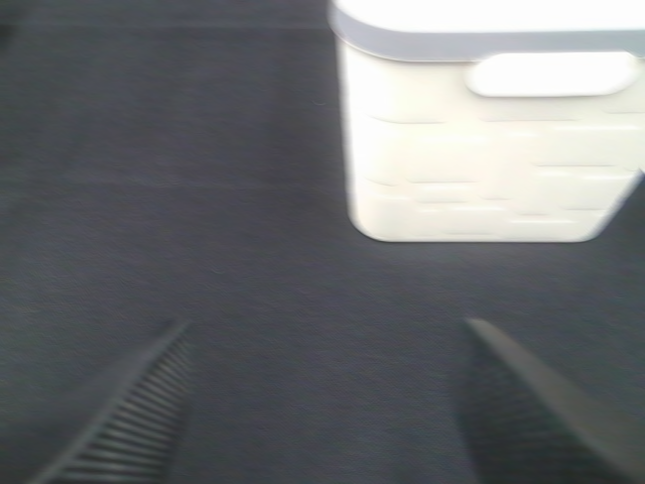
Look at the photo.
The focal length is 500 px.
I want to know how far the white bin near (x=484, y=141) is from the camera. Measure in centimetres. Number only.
31.6
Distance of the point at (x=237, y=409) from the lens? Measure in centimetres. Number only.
34.6
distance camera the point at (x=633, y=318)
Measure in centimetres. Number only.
38.3
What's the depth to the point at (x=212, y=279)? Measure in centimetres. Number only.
41.0
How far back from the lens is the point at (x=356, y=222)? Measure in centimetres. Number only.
43.7
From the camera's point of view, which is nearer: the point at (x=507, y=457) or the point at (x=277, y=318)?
point at (x=507, y=457)
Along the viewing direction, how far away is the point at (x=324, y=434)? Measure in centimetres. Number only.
33.5
